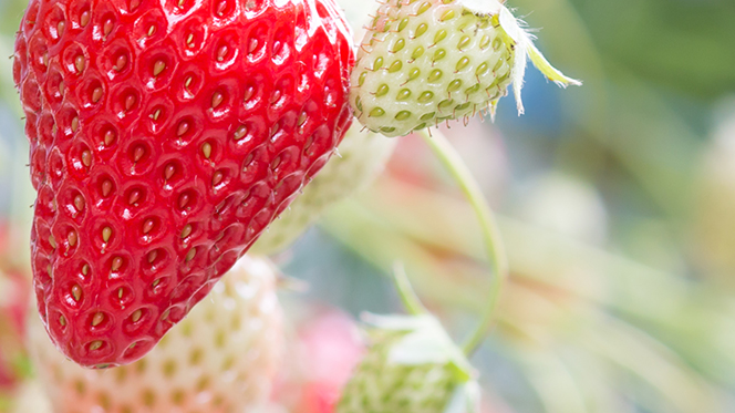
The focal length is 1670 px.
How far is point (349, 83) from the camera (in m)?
0.175
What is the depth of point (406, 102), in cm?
16.4
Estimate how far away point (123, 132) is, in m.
0.171
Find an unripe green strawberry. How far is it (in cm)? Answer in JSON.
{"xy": [441, 49], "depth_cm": 16.4}
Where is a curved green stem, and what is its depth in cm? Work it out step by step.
Pixel: (484, 226)
Endpoints: (434, 128), (484, 340)
Apparent size = sqrt((484 - 434)^2 + (340 - 128)^2) = 218 px
Physical size: about 2.6 cm
Depth = focal length * physical size / apparent size = 1670 * 2.6 / 218 = 19.9 cm
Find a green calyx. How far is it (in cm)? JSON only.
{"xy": [480, 7], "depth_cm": 16.5}
